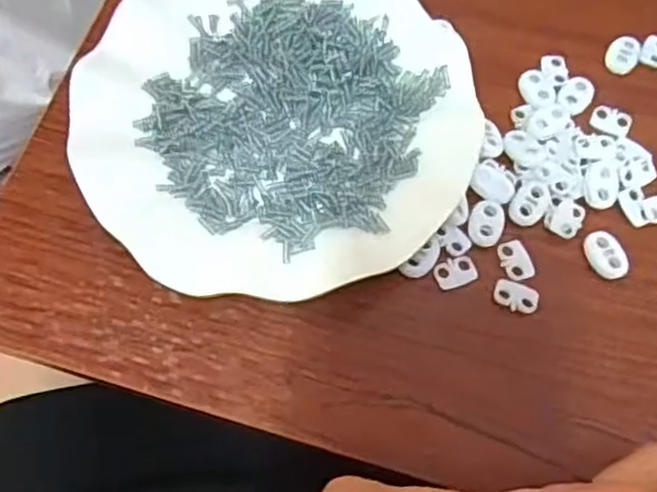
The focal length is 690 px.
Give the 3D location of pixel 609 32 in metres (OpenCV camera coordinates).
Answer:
(0.148, -0.113, 0.372)

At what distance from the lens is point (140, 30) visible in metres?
0.34

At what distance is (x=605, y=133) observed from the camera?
0.34 meters

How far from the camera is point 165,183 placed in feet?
1.03

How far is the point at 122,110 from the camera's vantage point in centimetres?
32.4

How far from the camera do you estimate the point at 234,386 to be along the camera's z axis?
0.29 metres

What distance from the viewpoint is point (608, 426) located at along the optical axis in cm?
29.0

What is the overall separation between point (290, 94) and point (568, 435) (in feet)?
0.65

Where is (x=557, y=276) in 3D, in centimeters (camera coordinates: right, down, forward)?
(10.2, 1.3, 31.4)

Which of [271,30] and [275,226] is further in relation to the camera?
[271,30]

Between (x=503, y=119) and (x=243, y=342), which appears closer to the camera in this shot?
(x=243, y=342)

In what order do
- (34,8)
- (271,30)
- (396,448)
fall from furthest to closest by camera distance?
1. (34,8)
2. (271,30)
3. (396,448)

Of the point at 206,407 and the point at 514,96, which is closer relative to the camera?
the point at 206,407

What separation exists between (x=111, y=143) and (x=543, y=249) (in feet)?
0.67

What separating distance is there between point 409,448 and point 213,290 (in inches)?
4.06

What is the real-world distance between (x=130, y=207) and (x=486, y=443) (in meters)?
0.18

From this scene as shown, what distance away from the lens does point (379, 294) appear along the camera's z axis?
307 mm

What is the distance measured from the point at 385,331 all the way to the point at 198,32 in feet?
0.58

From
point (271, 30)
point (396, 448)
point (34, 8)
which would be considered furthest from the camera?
point (34, 8)

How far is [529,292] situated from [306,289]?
9.9cm

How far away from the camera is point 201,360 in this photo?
0.29 metres

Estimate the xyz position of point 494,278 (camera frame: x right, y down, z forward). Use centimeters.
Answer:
(7.4, 1.5, 31.2)

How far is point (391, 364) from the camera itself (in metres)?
0.30
